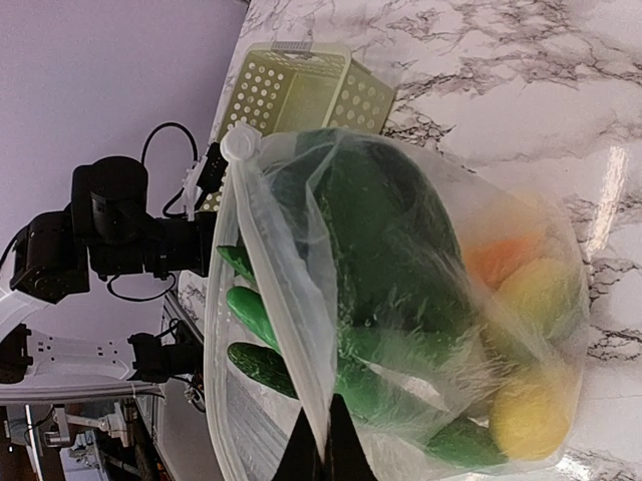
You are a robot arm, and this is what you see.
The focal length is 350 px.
Which one is closer up, the surface at [85, 105] or the surface at [482, 46]? surface at [482, 46]
Checking: how far is the surface at [60, 205] from my camera right now? (in cm) No need to be exact. Number only. 57
Between the surface at [549, 309] and the surface at [263, 65], what's closest to the camera? surface at [549, 309]
Let me know the depth of the surface at [41, 77]. (in cm) No need to be exact. Number only. 47
distance camera the surface at [79, 394]
(in cm) No need to be exact. Number only. 67
